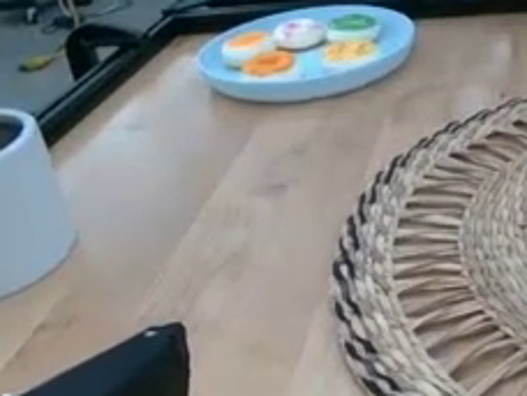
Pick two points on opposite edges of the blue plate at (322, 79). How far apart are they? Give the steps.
Real size ≈ 17.7 cm
Edge pixels: (202, 70), (415, 37)
Size in the image = √((415 − 202)² + (70 − 37)²) = 216 px
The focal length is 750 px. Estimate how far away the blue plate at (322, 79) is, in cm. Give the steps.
Distance from the camera = focal length × real size / size in the image = 750 × 17.7 / 216 = 61.5 cm
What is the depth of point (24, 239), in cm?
39.7
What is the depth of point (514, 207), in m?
0.405
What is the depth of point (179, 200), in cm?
46.6
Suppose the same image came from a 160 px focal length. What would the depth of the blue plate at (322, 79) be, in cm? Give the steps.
Distance from the camera = focal length × real size / size in the image = 160 × 17.7 / 216 = 13.1 cm
